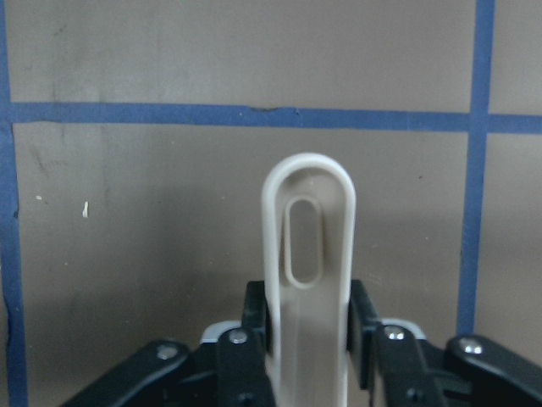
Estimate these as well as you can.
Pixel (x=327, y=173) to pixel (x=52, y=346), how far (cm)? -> 16.8
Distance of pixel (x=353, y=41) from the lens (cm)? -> 19.7
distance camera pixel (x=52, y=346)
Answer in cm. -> 20.5
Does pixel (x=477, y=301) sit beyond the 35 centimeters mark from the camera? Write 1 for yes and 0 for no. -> 0
